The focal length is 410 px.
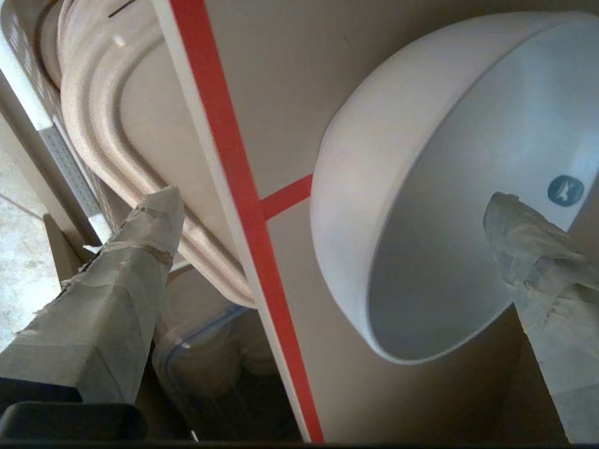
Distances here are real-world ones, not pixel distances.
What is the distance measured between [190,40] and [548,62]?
121 millimetres

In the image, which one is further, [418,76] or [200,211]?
[200,211]

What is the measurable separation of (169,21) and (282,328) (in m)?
0.145

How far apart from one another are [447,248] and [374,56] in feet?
0.283

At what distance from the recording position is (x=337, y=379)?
0.868 feet

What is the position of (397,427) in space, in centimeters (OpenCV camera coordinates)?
(8.8, 18.4, 36.8)

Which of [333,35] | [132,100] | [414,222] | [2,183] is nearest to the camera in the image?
[333,35]

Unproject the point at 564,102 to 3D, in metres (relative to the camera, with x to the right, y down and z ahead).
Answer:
(0.100, -0.046, 0.154)

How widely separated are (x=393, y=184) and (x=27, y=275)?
687 mm

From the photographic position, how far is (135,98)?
0.697ft

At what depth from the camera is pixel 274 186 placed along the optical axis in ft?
0.528

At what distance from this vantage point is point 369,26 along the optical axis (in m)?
0.150

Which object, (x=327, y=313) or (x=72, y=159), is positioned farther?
(x=72, y=159)

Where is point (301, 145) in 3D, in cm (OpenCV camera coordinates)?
(0.1, -3.0, 15.8)

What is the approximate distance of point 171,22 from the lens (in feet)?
0.383

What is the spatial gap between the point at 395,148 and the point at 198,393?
1.620 ft

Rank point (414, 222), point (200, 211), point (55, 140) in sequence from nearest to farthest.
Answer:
1. point (414, 222)
2. point (200, 211)
3. point (55, 140)

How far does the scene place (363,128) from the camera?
0.118 metres

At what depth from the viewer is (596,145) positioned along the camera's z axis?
0.154 metres

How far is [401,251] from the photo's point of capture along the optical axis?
0.176 m

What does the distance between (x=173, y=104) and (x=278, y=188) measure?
0.098 m

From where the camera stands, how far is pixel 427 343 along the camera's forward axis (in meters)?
0.155
